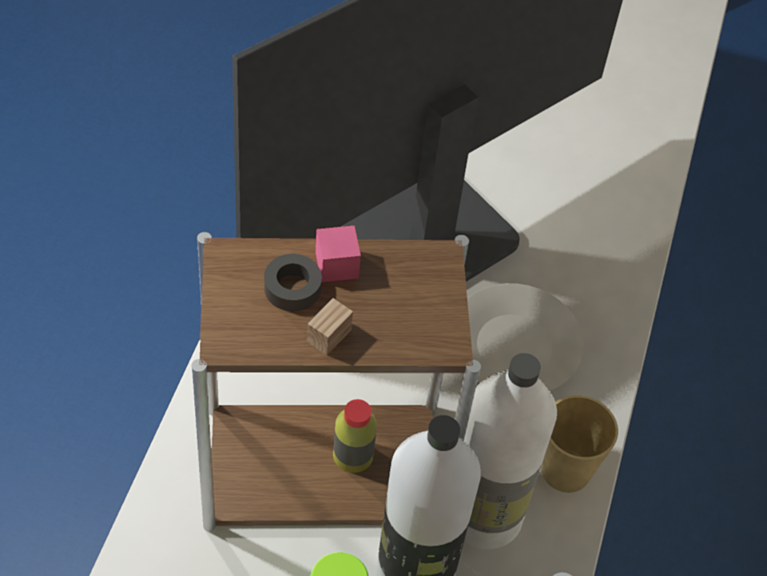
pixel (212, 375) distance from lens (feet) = 5.3
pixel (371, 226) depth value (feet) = 6.1
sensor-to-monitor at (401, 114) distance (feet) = 5.2
